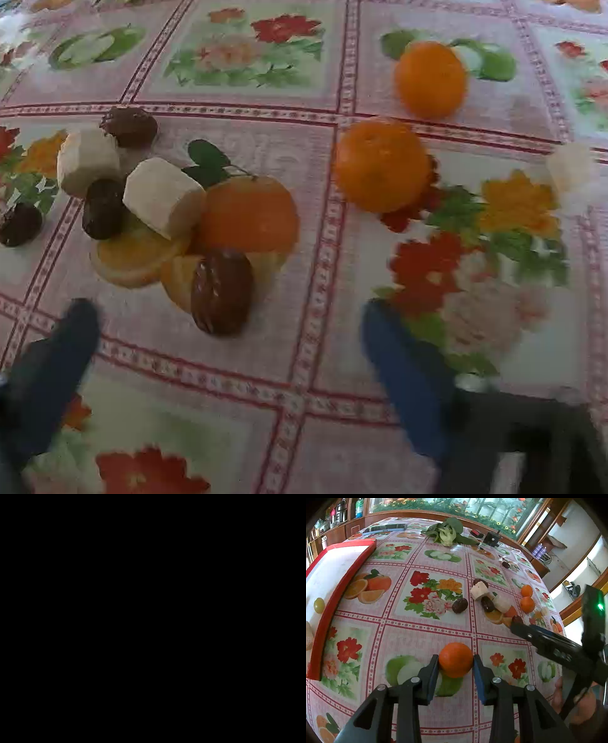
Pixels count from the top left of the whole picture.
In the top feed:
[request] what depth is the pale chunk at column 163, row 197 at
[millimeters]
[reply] 134 millimetres
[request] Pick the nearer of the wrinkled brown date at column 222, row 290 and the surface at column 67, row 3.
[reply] The wrinkled brown date at column 222, row 290
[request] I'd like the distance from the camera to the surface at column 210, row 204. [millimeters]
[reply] 157 millimetres
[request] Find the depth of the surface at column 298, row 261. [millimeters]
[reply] 146 millimetres
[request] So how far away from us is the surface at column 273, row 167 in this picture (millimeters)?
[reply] 164 millimetres
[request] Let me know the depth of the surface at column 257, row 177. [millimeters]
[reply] 162 millimetres
